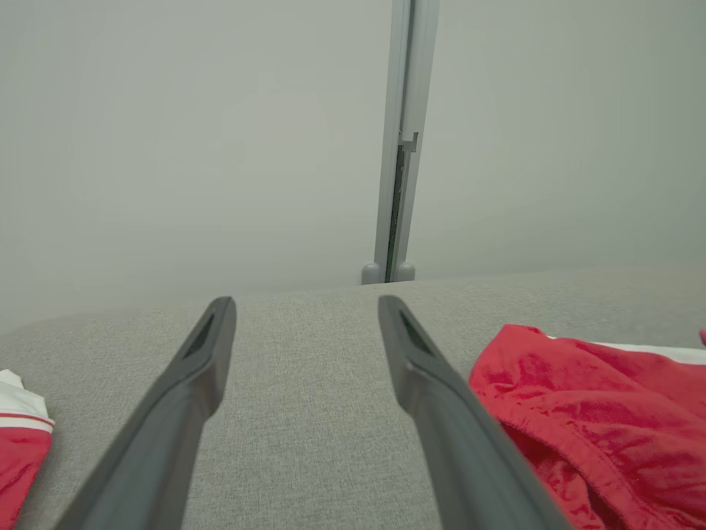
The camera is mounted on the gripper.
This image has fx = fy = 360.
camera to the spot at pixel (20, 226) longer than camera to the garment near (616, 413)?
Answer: yes
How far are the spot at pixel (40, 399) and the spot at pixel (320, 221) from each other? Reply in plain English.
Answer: The estimated distance from the spot at pixel (320, 221) to the spot at pixel (40, 399) is 55.0 cm.
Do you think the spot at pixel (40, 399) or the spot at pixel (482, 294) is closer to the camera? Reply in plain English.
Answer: The spot at pixel (40, 399) and the spot at pixel (482, 294) differ in depth, and the closer of them is the spot at pixel (40, 399).
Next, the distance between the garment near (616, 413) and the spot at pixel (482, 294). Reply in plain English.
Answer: Going straight from the garment near (616, 413) to the spot at pixel (482, 294) covers 24.0 cm.
